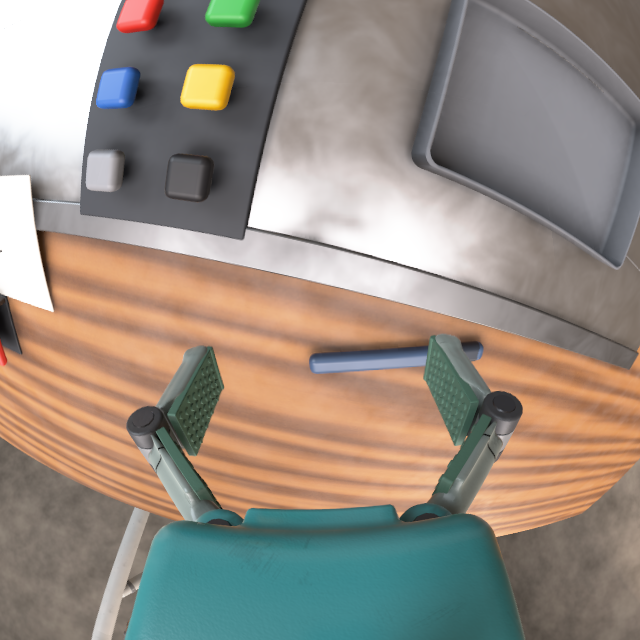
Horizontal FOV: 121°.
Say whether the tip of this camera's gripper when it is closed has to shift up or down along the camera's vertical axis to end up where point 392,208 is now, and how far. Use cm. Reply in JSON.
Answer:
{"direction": "up", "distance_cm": 9.7}

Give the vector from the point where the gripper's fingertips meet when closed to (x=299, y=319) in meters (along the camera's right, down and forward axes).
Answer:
(-0.018, -0.020, 0.111)

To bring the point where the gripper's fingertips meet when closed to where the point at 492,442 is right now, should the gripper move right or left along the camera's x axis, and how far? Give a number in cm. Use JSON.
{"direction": "right", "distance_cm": 5.4}

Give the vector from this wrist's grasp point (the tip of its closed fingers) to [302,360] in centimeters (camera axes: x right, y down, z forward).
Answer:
(-1.6, 1.7, 13.0)

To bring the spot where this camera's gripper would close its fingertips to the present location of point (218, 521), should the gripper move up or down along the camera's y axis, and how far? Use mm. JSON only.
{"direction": "down", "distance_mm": 28}

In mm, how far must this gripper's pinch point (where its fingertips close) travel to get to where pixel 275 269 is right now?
101

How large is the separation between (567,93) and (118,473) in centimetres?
74.6

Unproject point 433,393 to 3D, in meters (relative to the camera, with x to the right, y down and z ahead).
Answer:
(0.050, 0.032, 0.123)

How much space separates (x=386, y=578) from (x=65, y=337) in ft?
1.223

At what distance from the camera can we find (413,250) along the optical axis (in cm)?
21.1

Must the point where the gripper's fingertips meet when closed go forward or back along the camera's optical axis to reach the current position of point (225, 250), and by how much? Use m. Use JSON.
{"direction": "forward", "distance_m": 0.070}

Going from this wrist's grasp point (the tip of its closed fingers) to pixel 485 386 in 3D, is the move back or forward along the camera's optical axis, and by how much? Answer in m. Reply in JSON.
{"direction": "back", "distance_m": 0.040}

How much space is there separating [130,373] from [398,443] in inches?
12.21

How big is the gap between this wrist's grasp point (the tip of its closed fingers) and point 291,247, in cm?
10.1

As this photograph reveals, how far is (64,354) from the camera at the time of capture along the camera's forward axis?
269mm

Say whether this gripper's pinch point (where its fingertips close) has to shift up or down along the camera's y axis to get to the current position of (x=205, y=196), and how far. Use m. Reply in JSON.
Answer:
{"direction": "up", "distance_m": 0.096}

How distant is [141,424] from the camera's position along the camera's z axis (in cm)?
8.5

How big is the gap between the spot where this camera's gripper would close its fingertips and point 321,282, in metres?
0.095

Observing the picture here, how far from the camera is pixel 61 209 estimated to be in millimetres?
181

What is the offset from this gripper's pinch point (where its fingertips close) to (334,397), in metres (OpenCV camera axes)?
(0.013, 0.056, 0.151)
